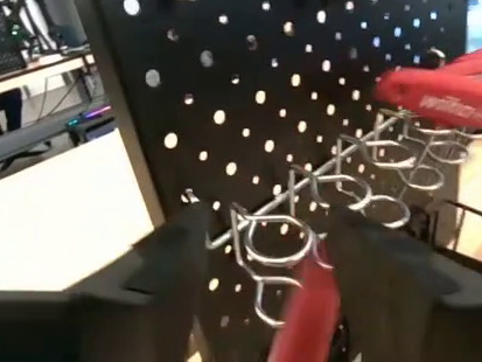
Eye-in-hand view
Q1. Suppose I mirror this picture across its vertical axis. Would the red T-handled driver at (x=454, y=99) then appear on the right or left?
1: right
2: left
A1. 2

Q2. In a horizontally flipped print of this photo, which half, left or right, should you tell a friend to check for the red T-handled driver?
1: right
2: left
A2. 2

